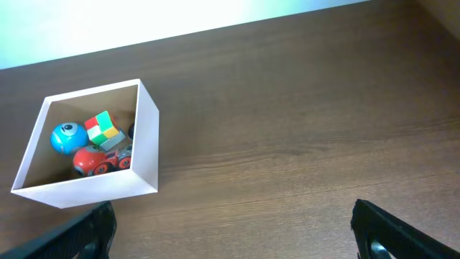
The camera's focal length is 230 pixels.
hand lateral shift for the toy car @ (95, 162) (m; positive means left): 0.239
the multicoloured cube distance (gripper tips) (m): 0.432
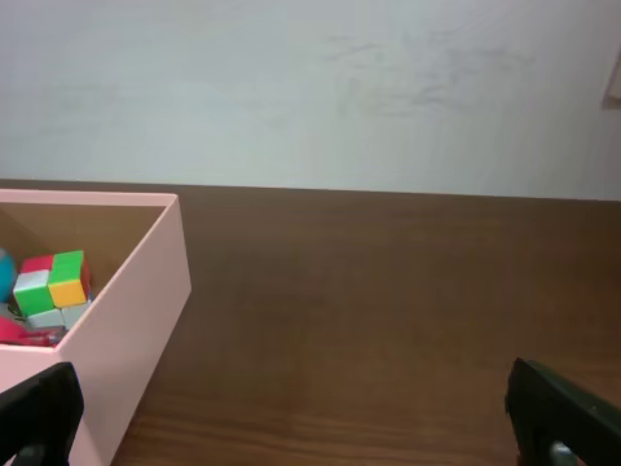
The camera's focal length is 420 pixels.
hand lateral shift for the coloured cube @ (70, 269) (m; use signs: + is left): 0.184
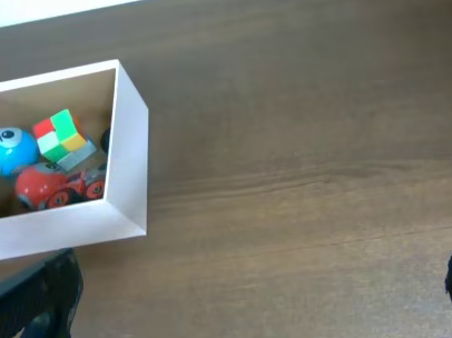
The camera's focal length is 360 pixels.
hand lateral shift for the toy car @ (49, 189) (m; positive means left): 0.238
